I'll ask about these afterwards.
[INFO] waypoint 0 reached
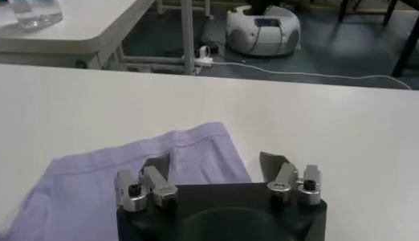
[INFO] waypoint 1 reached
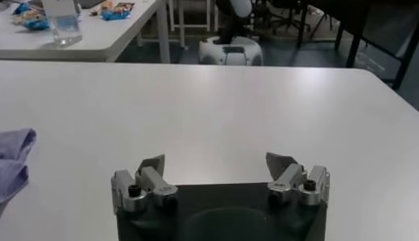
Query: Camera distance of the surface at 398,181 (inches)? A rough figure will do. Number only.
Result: 12
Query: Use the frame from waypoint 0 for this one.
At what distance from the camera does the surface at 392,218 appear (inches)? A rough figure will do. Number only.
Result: 7
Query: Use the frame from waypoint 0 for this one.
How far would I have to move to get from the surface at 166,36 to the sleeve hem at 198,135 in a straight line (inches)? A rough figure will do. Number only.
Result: 87
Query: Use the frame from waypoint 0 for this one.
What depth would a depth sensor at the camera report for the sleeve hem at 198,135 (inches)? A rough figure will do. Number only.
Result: 10
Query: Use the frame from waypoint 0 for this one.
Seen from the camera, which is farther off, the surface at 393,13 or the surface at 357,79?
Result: surface at 393,13
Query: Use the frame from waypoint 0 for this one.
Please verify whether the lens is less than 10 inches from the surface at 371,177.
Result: Yes
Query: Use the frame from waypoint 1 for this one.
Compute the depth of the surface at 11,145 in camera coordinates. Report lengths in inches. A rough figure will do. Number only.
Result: 14
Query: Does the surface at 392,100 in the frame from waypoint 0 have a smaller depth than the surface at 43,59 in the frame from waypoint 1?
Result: Yes
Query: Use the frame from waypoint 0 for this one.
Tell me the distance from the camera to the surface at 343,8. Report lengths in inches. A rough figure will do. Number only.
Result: 103
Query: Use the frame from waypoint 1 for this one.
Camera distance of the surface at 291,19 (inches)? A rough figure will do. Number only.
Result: 146
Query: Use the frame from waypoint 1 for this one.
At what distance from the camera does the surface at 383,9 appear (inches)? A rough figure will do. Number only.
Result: 85
